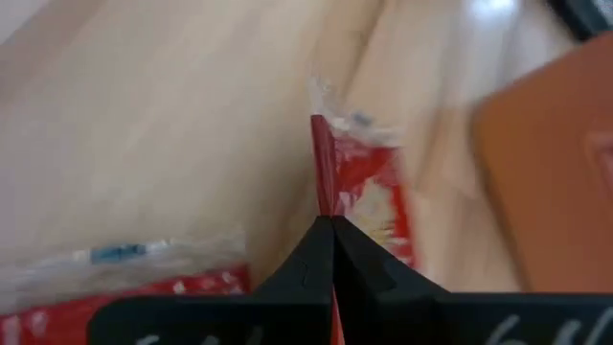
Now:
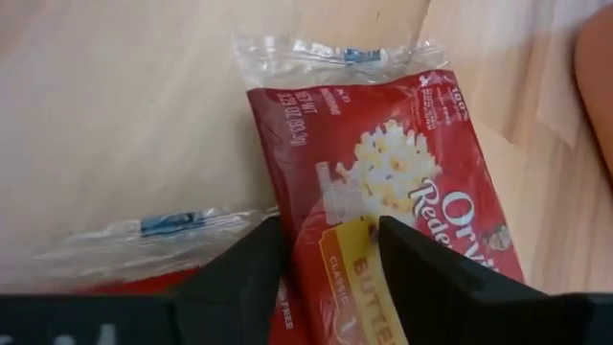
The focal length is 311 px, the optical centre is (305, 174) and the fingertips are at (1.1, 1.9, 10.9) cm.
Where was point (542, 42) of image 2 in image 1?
[447, 118]
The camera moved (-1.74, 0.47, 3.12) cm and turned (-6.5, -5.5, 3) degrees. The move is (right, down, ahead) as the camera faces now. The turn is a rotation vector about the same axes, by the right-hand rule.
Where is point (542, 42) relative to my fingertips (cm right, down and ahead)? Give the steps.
Same point in image 1: (447, 118)
Lens distortion: small
Corrected for the turn = (447, 118) rotated by (6.5, 5.5, -3) degrees = (485, 68)
Shift in x = 485 - 542 = -57 px
Pixels from centre = 485 - 305 = 180 px
Depth = (focal length × move right - pixels from centre × move ahead) / shift = (311 × (-1.74) - 180 × 3.12) / (-57) = (-541.14 - 561.6) / (-57) = -1102.74 / (-57) = 19.3 cm
Right of the camera ≈ 15.0 cm
Down from the camera ≈ -8.3 cm
From the fingertips = (right, down, depth) - fingertips = (15.0, -8.3, 19.3) - (1.1, 1.9, 10.9) = (13.9, -10.2, 8.4) cm
Between the fingers? no
